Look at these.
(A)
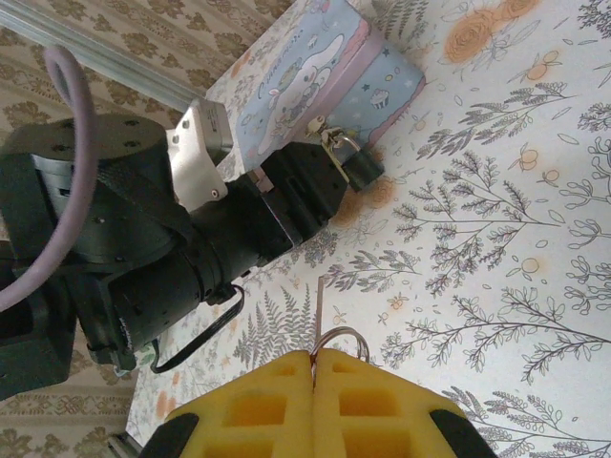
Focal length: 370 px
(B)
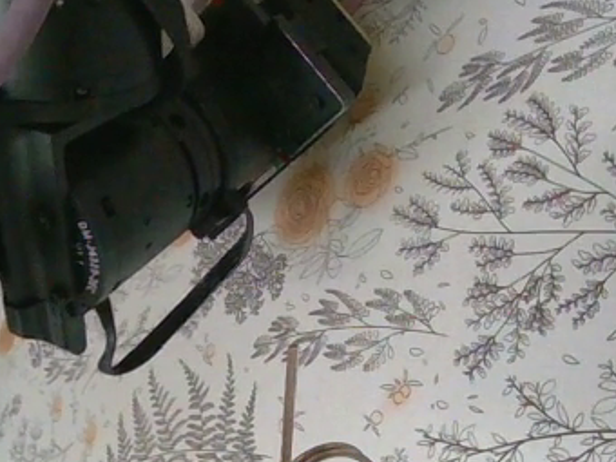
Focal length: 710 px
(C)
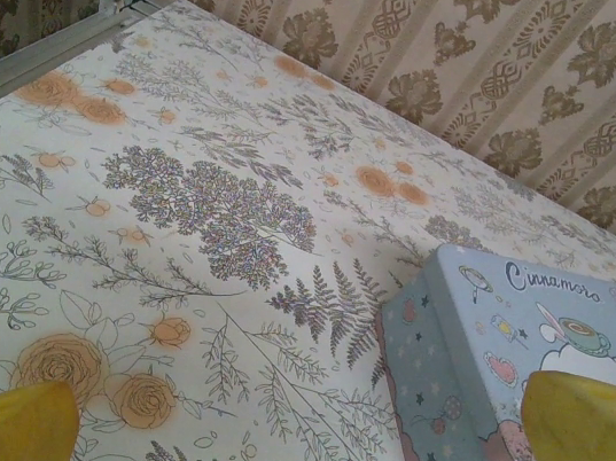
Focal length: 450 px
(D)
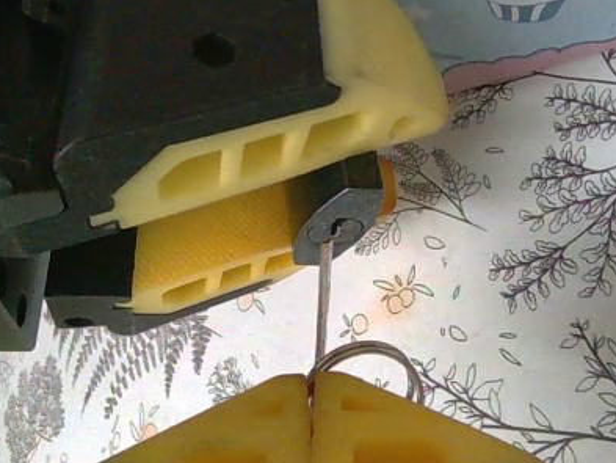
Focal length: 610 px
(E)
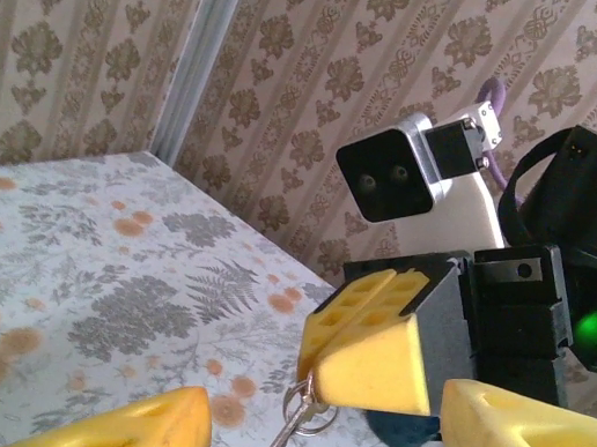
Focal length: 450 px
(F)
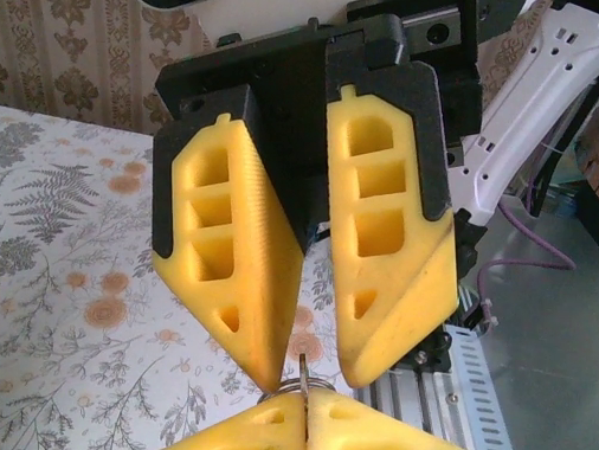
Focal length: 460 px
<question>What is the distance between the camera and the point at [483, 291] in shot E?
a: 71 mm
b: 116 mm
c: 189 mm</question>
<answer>c: 189 mm</answer>
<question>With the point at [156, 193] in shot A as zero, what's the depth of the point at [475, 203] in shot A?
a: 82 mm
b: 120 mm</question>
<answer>a: 82 mm</answer>
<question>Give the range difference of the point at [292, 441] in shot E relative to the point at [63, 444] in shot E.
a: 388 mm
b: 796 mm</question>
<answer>a: 388 mm</answer>
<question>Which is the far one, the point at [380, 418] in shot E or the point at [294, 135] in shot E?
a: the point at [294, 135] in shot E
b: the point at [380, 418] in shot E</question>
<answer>a: the point at [294, 135] in shot E</answer>
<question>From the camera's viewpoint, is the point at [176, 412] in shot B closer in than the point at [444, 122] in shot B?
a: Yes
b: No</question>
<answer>b: No</answer>
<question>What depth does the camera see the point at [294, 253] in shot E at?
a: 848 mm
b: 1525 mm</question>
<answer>a: 848 mm</answer>
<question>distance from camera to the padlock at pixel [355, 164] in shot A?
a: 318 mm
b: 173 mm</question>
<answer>a: 318 mm</answer>
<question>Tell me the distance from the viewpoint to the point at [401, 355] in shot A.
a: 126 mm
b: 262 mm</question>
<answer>b: 262 mm</answer>
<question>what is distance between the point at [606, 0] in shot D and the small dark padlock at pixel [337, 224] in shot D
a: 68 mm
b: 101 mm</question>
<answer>a: 68 mm</answer>
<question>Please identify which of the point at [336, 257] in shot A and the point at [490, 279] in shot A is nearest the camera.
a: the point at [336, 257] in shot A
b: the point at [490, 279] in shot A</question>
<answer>b: the point at [490, 279] in shot A</answer>
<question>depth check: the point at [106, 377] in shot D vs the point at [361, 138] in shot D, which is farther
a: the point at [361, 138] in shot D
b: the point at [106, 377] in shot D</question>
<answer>b: the point at [106, 377] in shot D</answer>
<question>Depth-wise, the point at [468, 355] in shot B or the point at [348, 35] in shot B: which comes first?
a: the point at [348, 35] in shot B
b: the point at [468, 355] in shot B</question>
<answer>b: the point at [468, 355] in shot B</answer>
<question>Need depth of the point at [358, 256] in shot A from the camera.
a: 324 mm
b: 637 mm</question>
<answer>a: 324 mm</answer>
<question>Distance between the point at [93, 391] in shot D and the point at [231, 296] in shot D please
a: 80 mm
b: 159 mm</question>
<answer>b: 159 mm</answer>
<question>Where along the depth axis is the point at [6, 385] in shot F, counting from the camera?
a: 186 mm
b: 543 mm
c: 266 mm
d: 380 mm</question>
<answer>d: 380 mm</answer>
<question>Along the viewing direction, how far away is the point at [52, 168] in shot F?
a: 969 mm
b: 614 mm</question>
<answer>b: 614 mm</answer>
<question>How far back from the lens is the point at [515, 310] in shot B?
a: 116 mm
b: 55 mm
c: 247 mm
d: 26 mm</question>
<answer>c: 247 mm</answer>
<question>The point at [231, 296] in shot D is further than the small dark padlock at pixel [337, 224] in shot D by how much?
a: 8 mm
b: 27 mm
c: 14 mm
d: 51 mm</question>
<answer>b: 27 mm</answer>
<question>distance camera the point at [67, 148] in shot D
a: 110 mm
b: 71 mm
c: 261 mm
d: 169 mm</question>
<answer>b: 71 mm</answer>
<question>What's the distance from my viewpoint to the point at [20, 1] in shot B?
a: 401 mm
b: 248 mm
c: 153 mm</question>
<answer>c: 153 mm</answer>
